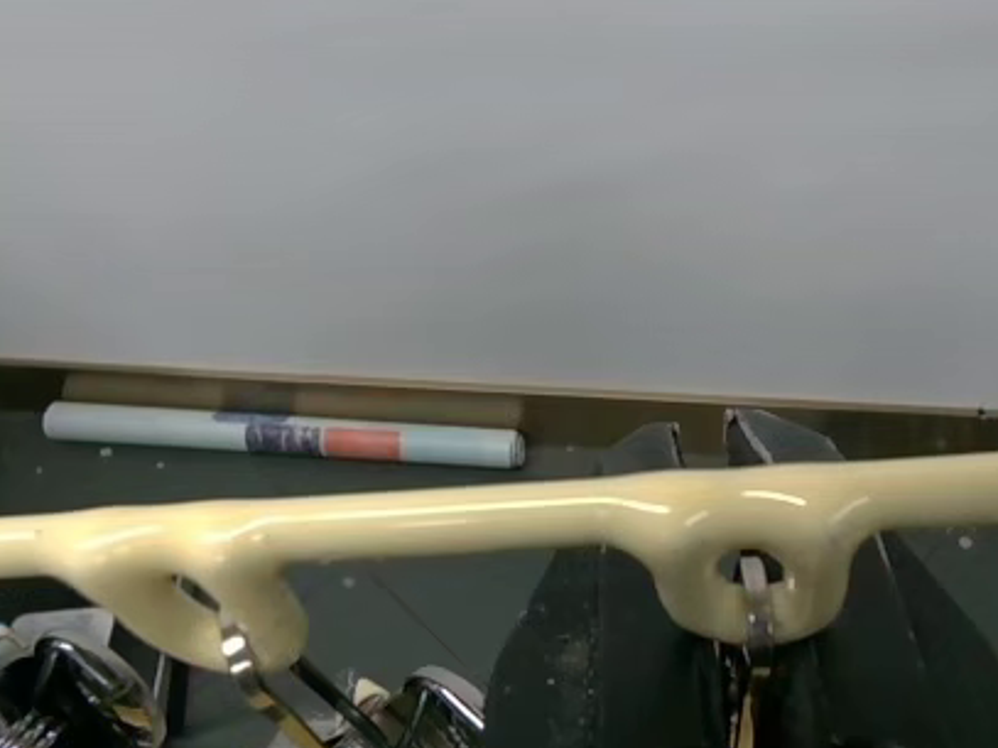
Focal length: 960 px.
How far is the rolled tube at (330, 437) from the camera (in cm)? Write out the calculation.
Actual size ≈ 58.9 cm
Opposite edges: (42, 420), (524, 450)
Apparent size = √((524 − 42)² + (450 − 420)²) = 483 px
Distance = focal length × actual size / apparent size = 960 × 58.9 / 483 = 117.1 cm
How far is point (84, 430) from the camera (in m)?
1.135
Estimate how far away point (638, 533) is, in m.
0.065
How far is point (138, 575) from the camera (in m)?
0.067
